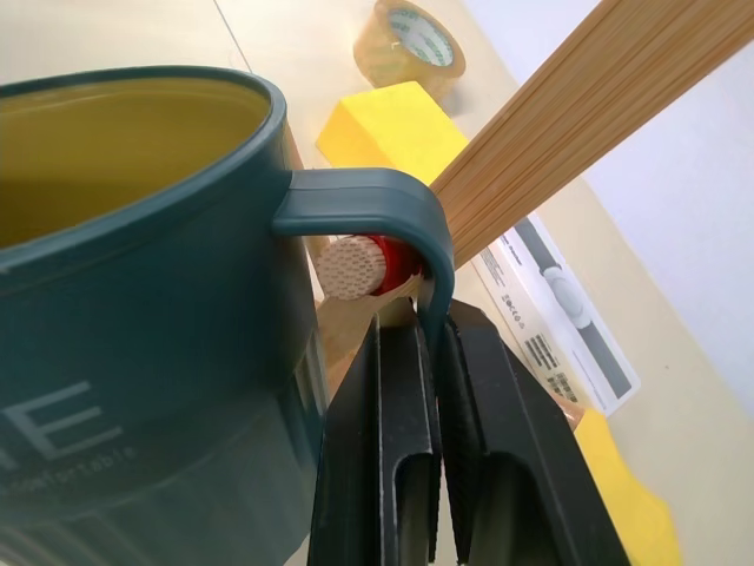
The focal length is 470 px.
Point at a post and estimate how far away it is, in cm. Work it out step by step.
Pixel: (564, 131)
Edges: (548, 60), (614, 145)
Apparent size = √((614 − 548)² + (145 − 60)²) = 108 px
Actual size ≈ 2.2 cm
Depth = focal length × actual size ÷ apparent size = 470 × 2.2 ÷ 108 = 9.6 cm
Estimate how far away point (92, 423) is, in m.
0.062
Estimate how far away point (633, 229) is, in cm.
54.5
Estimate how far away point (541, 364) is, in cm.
36.1
